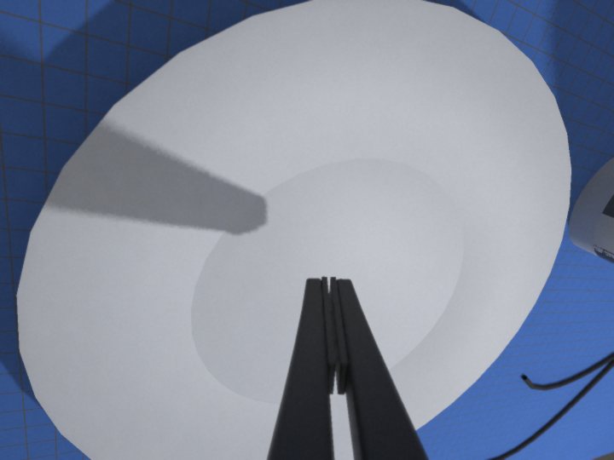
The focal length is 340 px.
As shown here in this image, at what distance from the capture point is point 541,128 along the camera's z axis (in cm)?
14.6

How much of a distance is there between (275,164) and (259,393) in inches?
4.83

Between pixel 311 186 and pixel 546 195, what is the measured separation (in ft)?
0.395

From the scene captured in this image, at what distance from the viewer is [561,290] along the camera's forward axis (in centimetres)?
24.6

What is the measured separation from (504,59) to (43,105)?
151mm

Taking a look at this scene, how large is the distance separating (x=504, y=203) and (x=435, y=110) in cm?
6.9

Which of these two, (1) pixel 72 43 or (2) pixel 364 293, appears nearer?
(1) pixel 72 43

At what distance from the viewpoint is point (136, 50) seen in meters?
0.100

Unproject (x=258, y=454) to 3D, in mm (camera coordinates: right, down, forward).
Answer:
(-26, 123, 188)

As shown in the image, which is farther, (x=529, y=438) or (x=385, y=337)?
(x=529, y=438)

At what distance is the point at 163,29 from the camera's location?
10.0 cm

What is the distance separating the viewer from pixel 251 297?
0.149 metres

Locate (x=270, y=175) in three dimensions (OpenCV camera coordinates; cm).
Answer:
(-1.3, -2.0, 12.5)

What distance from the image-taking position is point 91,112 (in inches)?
4.06

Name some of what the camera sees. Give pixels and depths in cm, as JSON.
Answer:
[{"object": "plate", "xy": [280, 198], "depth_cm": 13.3}]

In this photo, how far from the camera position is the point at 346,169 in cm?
13.7

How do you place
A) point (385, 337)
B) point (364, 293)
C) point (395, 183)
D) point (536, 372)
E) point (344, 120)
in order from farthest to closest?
point (536, 372), point (385, 337), point (364, 293), point (395, 183), point (344, 120)

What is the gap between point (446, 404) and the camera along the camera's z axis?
0.738 feet
